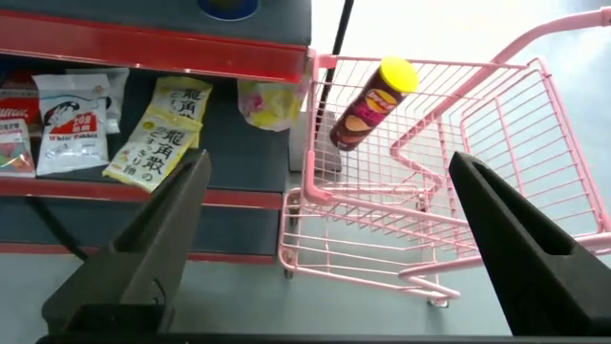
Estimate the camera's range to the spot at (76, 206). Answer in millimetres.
992 mm
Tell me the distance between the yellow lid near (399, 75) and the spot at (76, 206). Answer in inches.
40.9 in
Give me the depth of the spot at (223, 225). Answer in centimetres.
103.0 cm
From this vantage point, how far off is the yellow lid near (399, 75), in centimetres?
49.0 cm
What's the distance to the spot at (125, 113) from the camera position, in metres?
0.724 m
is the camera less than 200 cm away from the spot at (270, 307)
yes
